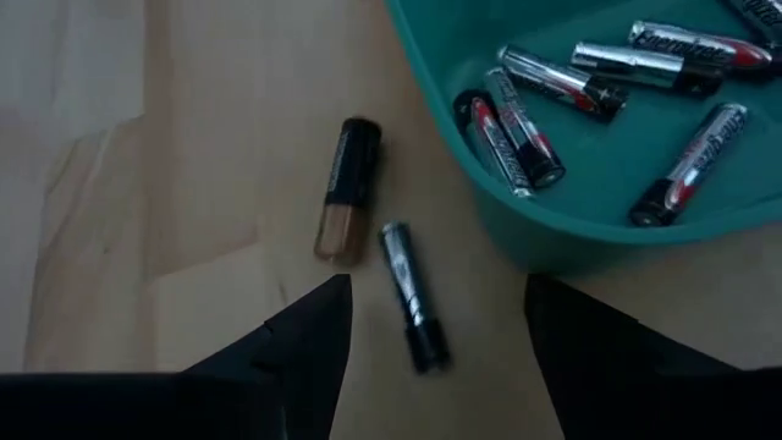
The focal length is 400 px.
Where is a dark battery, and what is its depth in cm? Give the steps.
Position in the image: (424, 335)
Edge pixels: (392, 223), (434, 370)
Span in the image = sqrt((434 - 392)**2 + (370 - 223)**2) = 153 px
True span ~ 4.5 cm
Distance = focal length * true span / span in the image = 400 * 4.5 / 153 = 11.8 cm
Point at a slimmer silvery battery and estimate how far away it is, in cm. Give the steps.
Position in the image: (664, 71)
Edge pixels: (643, 83), (650, 51)
Span in the image = sqrt((650 - 643)**2 + (83 - 51)**2) = 33 px
True span ~ 1.0 cm
Distance = focal length * true span / span in the image = 400 * 1.0 / 33 = 12.1 cm
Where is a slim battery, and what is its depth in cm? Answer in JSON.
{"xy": [539, 159], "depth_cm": 12.3}
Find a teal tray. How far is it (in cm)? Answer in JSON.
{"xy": [455, 40], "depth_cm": 13.6}
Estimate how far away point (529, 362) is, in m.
0.109
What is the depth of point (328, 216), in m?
0.129
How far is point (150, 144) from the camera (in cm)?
16.8
